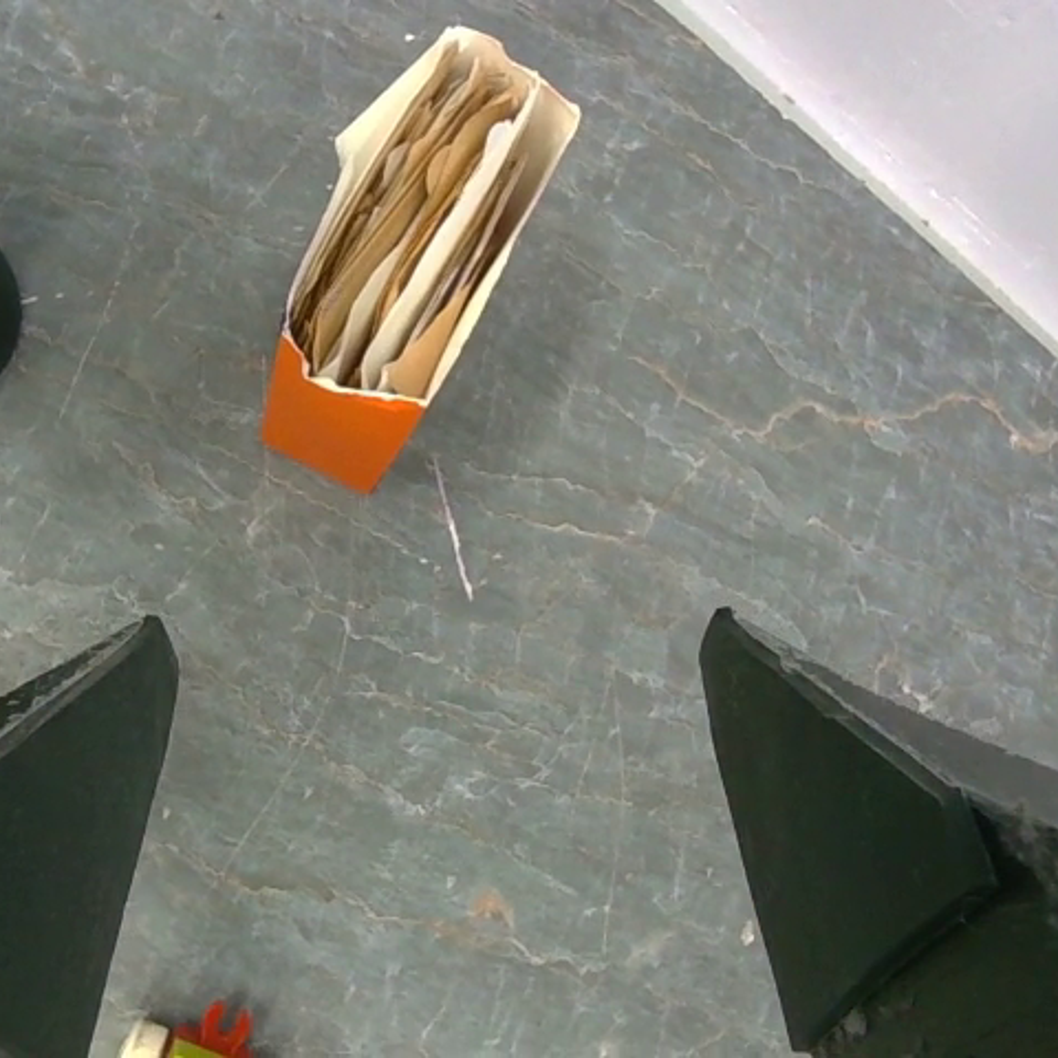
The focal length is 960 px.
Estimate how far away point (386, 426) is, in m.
0.329
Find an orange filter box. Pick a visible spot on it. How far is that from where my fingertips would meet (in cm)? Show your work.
Where the fingertips would meet: pixel (437, 639), depth ≈ 15.0 cm
Orange filter box: pixel (338, 419), depth ≈ 33.8 cm
Forward = object depth − fingertip depth = 33.8 − 15.0 = 18.8 cm
Right of the fingertips ≈ -3.7 cm
Down from the fingertips ≈ -5.6 cm
Distance = √(forward² + right² + down²) = √(18.8² + (-3.7)² + (-5.6)²) = 20.0 cm
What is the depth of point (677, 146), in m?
0.507
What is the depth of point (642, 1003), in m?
0.419
